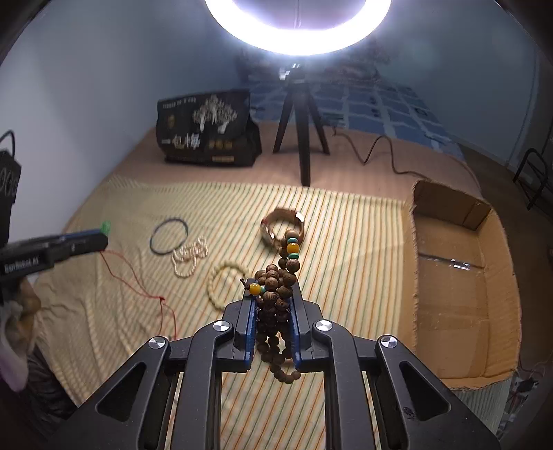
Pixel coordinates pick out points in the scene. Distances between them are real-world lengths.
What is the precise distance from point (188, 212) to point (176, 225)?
30 millimetres

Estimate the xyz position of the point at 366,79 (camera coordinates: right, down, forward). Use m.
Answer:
(0.460, -0.734, 0.767)

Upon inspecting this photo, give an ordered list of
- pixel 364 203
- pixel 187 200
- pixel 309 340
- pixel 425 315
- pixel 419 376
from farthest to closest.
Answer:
pixel 187 200
pixel 364 203
pixel 425 315
pixel 309 340
pixel 419 376

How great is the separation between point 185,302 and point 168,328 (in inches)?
1.64

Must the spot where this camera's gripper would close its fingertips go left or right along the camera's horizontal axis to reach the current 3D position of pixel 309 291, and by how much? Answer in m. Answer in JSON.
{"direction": "right", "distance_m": 0.041}

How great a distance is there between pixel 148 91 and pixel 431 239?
2.778 ft

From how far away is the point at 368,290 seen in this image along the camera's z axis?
22.4 centimetres

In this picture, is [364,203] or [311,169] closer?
[364,203]

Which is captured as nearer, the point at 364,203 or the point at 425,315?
the point at 425,315

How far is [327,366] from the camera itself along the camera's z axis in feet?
0.200

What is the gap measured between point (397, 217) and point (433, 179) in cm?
17.6

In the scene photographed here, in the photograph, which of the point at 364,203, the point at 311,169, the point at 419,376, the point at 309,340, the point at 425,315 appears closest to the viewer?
the point at 419,376

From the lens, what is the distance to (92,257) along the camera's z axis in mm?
292

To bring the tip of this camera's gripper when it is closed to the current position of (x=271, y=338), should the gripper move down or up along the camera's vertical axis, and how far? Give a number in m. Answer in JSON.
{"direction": "down", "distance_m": 0.021}

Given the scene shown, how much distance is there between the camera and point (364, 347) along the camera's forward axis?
65mm

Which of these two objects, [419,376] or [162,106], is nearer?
[419,376]

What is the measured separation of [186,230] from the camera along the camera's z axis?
0.310 metres

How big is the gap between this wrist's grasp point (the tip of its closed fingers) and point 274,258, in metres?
0.137

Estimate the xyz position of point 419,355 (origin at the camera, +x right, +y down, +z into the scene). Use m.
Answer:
(0.159, 0.135, 0.158)

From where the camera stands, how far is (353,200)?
0.314 meters

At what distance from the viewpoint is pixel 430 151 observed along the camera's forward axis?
407mm

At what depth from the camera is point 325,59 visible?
2.466ft

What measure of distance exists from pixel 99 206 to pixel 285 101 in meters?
0.465

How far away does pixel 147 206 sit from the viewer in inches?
14.07

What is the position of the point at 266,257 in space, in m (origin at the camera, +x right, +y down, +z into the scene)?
(-0.006, 0.035, 0.267)

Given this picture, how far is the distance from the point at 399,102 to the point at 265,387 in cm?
106.9

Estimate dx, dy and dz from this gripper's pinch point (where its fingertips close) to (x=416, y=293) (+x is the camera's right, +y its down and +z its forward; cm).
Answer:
(12.8, 2.0, 2.3)
